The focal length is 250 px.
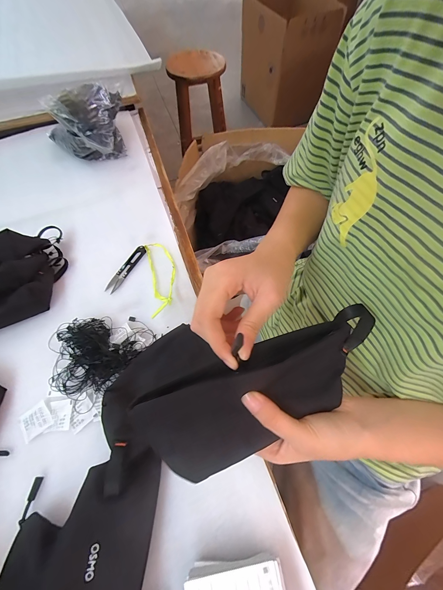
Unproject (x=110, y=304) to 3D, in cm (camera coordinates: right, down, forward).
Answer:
(-18.7, 1.7, 42.0)

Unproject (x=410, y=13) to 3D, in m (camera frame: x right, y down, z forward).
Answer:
(0.122, -0.181, 0.160)

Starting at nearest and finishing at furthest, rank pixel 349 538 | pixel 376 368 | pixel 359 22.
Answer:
1. pixel 359 22
2. pixel 376 368
3. pixel 349 538

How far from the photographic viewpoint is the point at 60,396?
35.4 cm

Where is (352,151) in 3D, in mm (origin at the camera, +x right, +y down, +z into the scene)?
(122, -133, 231)

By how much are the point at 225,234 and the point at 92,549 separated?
36.17 inches

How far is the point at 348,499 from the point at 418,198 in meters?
0.37

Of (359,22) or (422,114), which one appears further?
(359,22)

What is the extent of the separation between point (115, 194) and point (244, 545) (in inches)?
23.82

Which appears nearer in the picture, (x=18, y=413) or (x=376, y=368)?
(x=376, y=368)

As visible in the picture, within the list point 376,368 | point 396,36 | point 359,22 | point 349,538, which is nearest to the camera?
point 396,36

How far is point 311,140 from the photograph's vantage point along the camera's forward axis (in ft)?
0.94

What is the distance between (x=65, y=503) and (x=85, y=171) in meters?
0.61

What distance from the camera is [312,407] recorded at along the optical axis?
218mm

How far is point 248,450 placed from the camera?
0.21 m

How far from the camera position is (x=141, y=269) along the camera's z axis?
445 millimetres

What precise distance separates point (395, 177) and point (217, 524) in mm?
390

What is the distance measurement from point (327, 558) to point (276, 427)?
29.0 cm

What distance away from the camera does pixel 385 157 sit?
0.647ft

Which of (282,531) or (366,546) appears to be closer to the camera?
(282,531)

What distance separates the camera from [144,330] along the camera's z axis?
15.49 inches

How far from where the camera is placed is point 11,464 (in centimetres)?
31.9

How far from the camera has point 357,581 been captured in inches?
13.12
